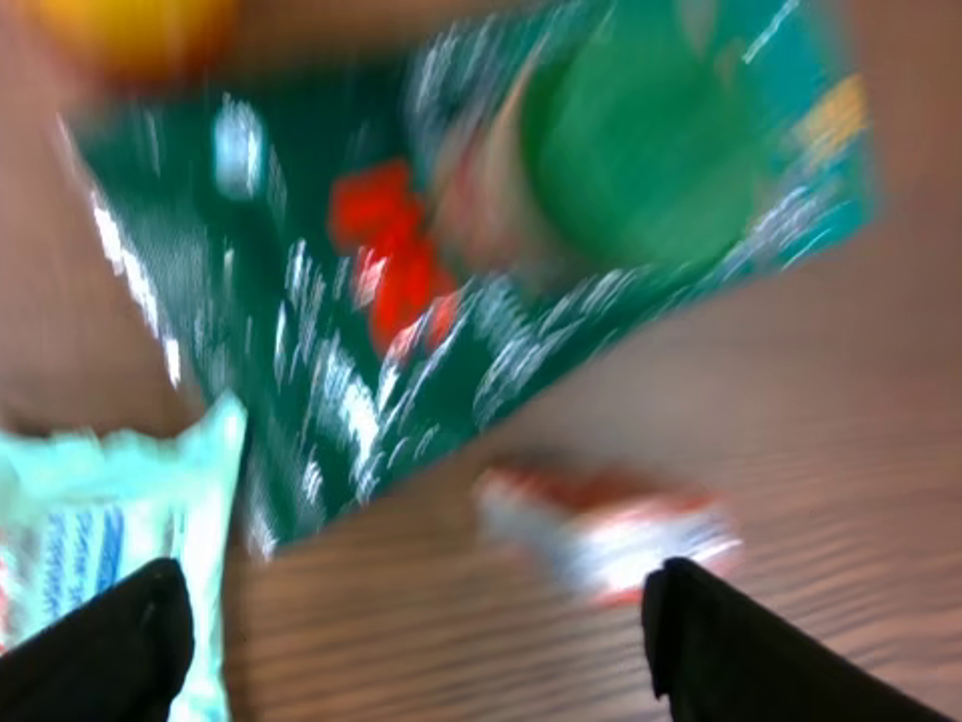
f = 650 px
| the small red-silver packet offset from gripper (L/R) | Right: 5 cm. |
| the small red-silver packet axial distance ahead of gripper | 8 cm. |
